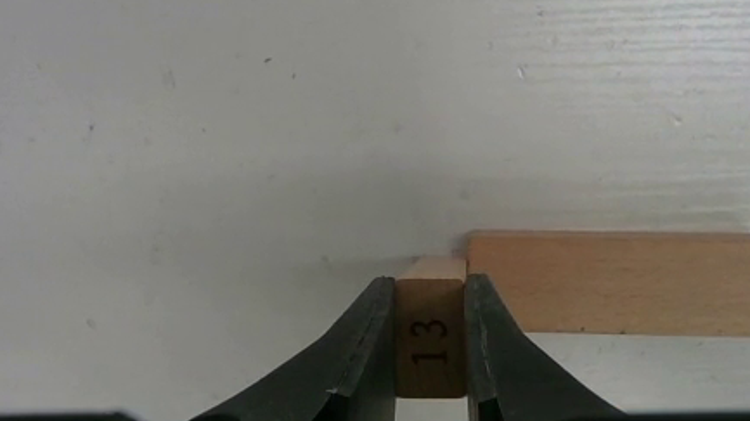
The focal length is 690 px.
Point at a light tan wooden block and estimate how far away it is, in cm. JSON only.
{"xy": [563, 283], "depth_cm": 21.0}
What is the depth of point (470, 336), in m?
0.11
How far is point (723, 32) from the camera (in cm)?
20.9
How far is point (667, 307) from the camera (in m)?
0.21
